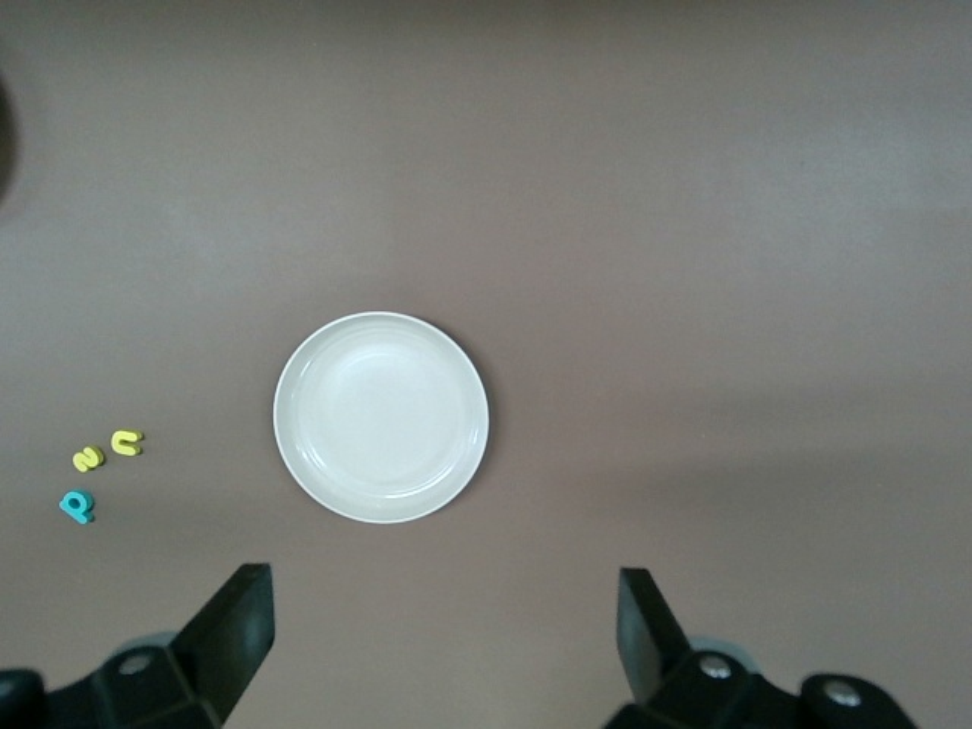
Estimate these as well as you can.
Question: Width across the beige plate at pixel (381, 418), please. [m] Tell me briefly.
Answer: Measured across, the beige plate at pixel (381, 418) comes to 0.199 m.

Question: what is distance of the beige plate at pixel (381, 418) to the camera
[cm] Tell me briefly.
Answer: From the lens, the beige plate at pixel (381, 418) is about 55.9 cm away.

